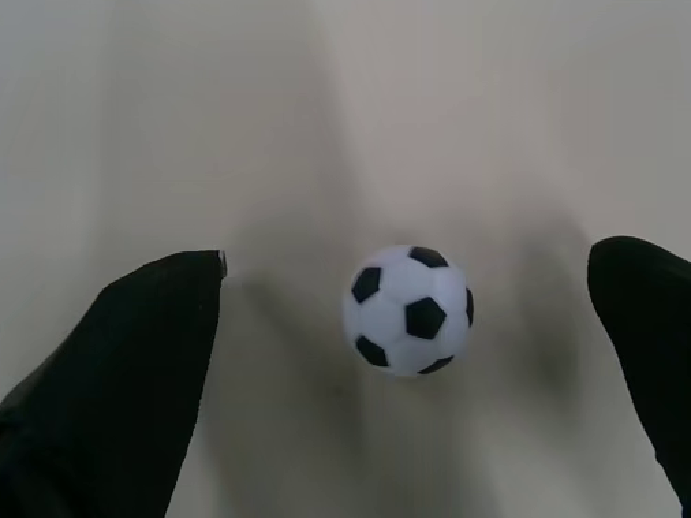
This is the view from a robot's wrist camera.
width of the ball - 24 millimeters
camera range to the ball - 95 millimeters
